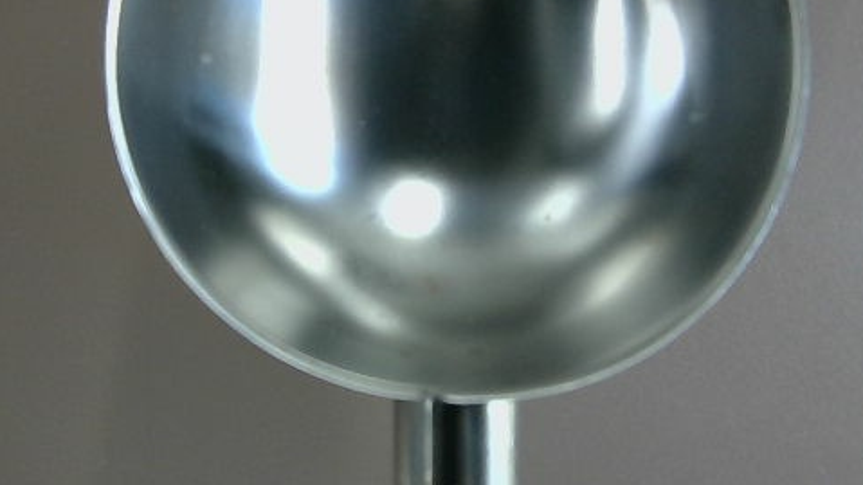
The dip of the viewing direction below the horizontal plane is 80°.
